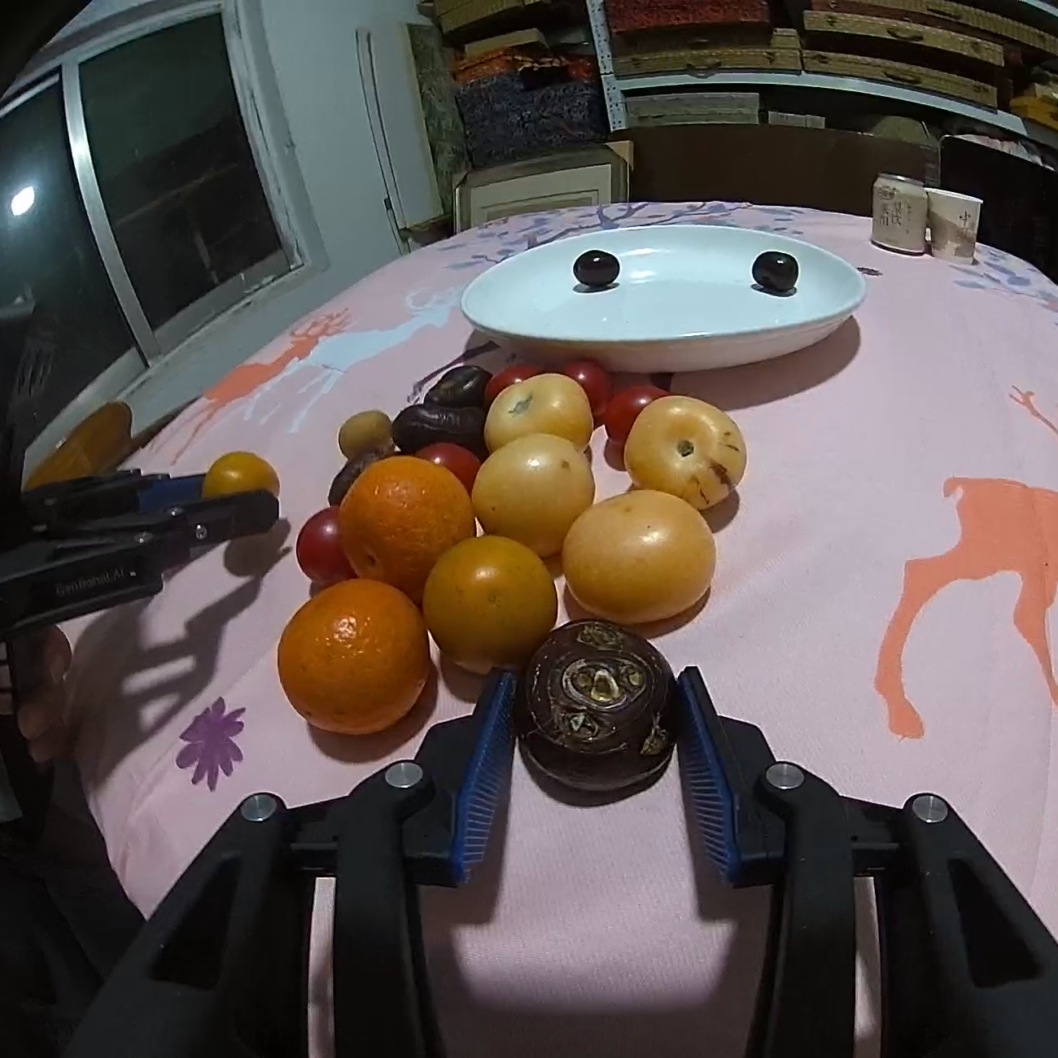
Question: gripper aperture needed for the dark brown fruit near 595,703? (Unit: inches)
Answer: I'd say 1.4in.

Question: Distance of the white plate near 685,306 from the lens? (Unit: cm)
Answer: Roughly 29.4cm from the viewpoint.

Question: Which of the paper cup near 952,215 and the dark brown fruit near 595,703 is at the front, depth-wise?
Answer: The dark brown fruit, it seems.

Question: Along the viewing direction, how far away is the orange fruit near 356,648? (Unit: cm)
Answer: 11.2cm from the camera.

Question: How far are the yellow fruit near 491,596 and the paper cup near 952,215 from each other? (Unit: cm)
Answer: Best guess: 60.1cm.

